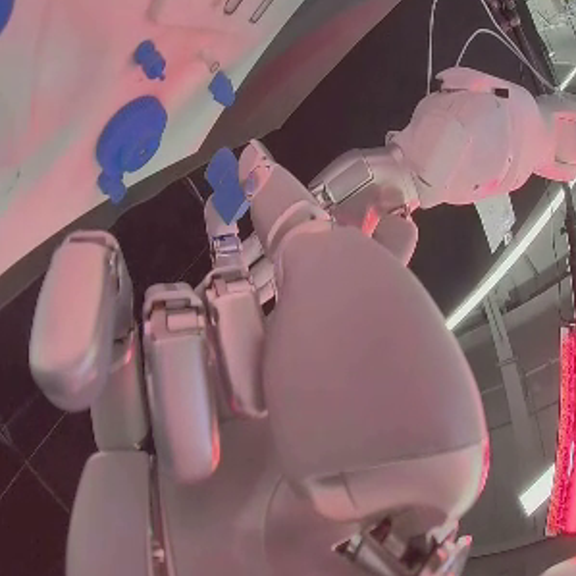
[request] Depth estimate for the spot at pixel [280, 70], please. (in inches) Round it. Answer in JSON.
[reply] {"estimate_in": 13}
[request] What's the depth to the spot at pixel [496, 361]? (in inches) Round it. Answer in JSON.
[reply] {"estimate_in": 85}
[request] Please compute the straight-line distance between the spot at pixel [162, 85] and the spot at pixel [280, 70]. (in inches) Round it. Answer in JSON.
[reply] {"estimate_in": 9}
[request] camera to the spot at pixel [490, 230] distance pls
(in inches) Round it. Answer in JSON.
[reply] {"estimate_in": 40}
[request] For this image, determine the depth of the spot at pixel [162, 85]. (in inches) Round it. Answer in JSON.
[reply] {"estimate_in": 6}
[request] camera to the spot at pixel [453, 249] distance pls
(in inches) Round it. Answer in JSON.
[reply] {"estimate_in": 41}
